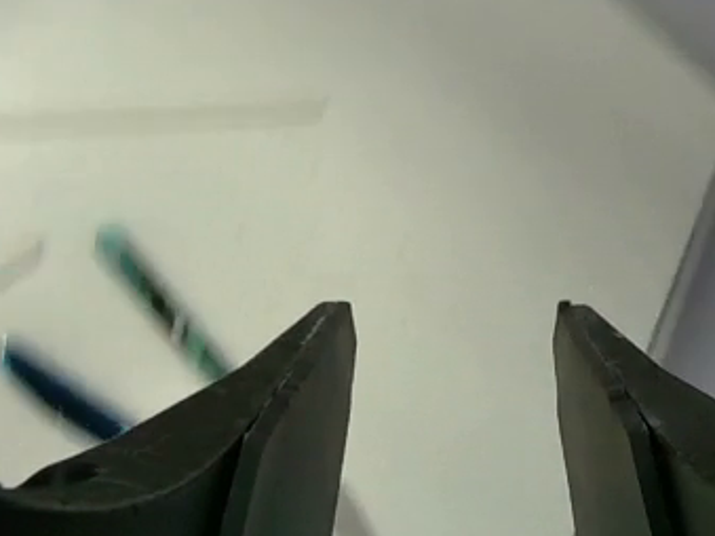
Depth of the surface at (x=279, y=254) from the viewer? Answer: roughly 17.5 in
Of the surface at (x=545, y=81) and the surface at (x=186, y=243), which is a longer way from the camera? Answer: the surface at (x=545, y=81)
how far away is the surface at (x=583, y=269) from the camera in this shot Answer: roughly 20.3 in
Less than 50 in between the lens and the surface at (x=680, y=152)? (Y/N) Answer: Y
